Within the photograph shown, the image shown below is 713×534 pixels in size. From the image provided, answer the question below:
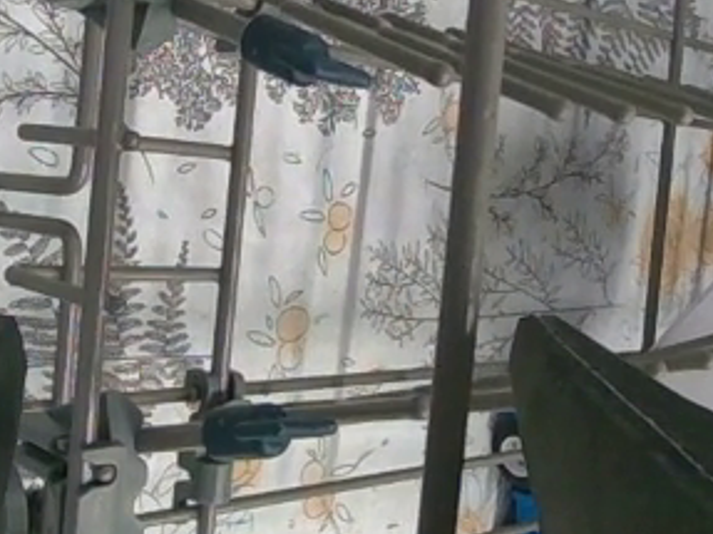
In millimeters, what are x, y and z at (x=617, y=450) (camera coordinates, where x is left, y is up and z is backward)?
(-25, -18, -107)

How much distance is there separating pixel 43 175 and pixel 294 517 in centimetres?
14.2

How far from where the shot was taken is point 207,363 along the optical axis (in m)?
0.308

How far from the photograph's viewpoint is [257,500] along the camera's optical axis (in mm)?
325

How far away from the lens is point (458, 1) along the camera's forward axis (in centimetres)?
35.9

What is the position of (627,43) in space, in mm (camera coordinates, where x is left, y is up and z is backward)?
(-108, 90, -430)

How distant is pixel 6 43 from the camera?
250 mm

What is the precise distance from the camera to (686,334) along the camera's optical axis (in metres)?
0.331

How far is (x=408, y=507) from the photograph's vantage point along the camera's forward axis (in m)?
0.380

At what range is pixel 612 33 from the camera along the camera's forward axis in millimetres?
421

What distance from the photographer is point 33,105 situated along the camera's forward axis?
0.845 ft

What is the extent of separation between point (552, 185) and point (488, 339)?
65mm

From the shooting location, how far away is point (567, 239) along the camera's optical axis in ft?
1.386

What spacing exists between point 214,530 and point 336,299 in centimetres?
8.0

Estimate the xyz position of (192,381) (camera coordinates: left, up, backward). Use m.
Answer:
(0.044, -0.030, -0.287)
